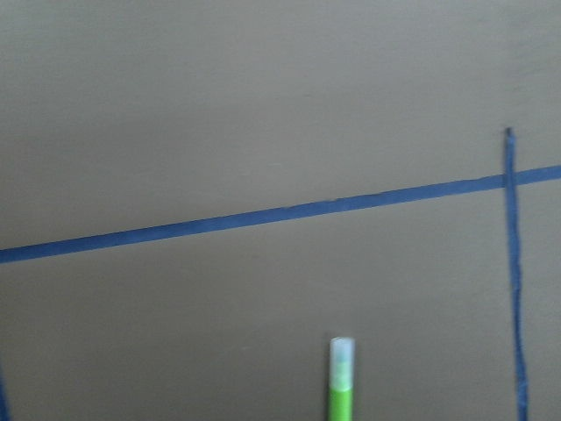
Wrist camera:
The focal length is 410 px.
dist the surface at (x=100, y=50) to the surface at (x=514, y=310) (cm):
36
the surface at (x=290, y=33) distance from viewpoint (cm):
29
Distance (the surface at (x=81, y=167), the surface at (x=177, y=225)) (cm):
8
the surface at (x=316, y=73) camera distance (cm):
29
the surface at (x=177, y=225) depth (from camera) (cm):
30
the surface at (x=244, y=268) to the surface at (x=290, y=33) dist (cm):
17
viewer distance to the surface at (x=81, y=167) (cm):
29
